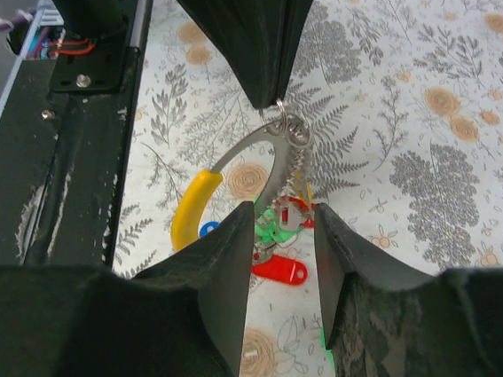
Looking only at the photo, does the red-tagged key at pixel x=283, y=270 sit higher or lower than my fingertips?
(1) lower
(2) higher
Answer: (1)
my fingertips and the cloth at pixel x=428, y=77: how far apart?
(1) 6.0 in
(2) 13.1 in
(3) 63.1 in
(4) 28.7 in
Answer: (2)
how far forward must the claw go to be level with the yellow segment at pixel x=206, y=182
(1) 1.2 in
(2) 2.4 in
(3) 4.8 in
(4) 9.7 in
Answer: (1)
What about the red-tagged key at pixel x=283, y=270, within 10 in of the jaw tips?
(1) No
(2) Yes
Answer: (2)
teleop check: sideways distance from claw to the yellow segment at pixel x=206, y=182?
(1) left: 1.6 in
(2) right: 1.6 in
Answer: (1)
